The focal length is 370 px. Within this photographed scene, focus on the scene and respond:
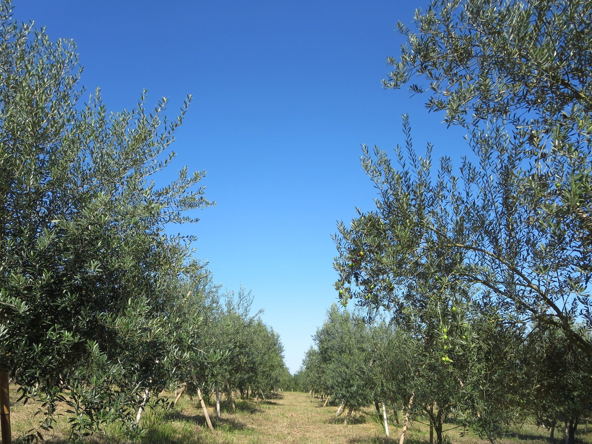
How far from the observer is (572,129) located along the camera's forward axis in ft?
15.7

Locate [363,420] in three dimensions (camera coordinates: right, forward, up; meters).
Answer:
(5.96, 33.31, -17.62)

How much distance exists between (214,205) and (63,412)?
16.6 metres

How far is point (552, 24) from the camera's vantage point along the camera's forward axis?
500cm

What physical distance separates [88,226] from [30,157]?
150cm

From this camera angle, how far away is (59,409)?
722 inches

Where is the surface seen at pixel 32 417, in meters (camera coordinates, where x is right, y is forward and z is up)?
(-11.14, 15.82, -8.28)

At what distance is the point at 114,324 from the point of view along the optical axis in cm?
558

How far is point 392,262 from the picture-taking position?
5.79 metres

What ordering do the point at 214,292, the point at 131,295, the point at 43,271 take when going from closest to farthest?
1. the point at 43,271
2. the point at 131,295
3. the point at 214,292

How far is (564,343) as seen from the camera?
5.78 m

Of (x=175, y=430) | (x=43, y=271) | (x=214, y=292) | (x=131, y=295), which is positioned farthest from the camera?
(x=214, y=292)

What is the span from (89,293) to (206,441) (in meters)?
15.1

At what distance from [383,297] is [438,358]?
1.25 metres

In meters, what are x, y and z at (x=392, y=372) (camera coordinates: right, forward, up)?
(4.17, 16.16, -6.47)

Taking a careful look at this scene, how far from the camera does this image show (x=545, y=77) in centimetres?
516

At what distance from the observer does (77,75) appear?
745 centimetres

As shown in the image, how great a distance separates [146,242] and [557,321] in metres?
6.57

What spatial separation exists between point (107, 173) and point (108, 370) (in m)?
3.44

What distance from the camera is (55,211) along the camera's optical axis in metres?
6.14

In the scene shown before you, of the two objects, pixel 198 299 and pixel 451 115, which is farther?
pixel 198 299

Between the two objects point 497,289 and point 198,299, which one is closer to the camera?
point 497,289
